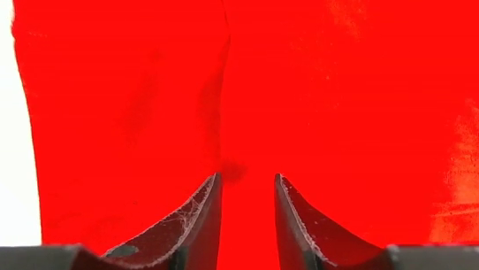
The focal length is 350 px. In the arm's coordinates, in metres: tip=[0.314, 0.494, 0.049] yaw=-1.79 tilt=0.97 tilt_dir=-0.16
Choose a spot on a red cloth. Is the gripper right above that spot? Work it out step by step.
Red cloth: pixel (375, 69)
Where the gripper would land: (250, 183)
Error right in the image ≈ 0.063 m
Error up in the image ≈ 0.056 m
Image right, in the arm's axes = (cos(yaw), sin(yaw)) = (cos(-1.79), sin(-1.79)) = (-0.217, -0.976)
Image up, in the arm's axes = (-sin(yaw), cos(yaw)) = (0.976, -0.217)
Move = error right × image right + error up × image up = 0.063 × (-0.217, -0.976) + 0.056 × (0.976, -0.217) = (0.041, -0.074) m
Target = tip + move = (0.314, 0.494) + (0.041, -0.074) = (0.355, 0.420) m
Length of the move = √(0.041² + (-0.074)²) = 0.085 m
Lined up (within 0.02 m)? 0.085 ≥ 0.02, so no
